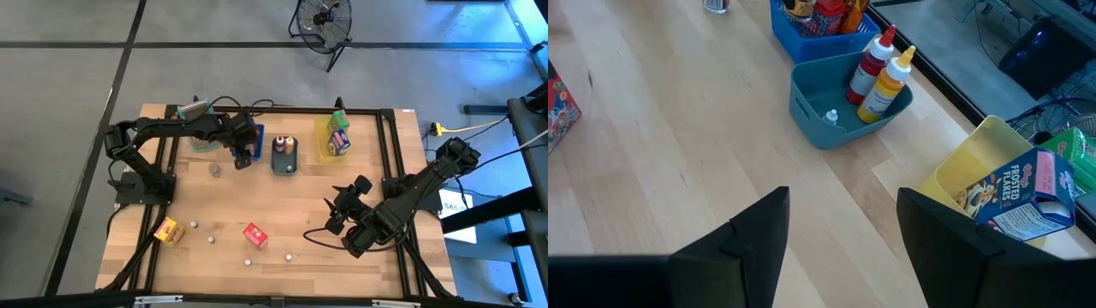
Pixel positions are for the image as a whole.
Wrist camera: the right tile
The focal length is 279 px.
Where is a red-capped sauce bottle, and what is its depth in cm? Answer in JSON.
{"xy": [872, 63], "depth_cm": 35.6}
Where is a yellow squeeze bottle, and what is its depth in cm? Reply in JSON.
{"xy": [885, 84], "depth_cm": 34.4}
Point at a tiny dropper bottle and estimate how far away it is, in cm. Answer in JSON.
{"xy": [830, 119], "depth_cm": 32.7}
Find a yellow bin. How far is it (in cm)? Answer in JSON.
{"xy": [977, 163], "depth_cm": 41.1}
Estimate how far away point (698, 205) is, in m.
0.271
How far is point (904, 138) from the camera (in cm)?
40.8
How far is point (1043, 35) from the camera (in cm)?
221.6
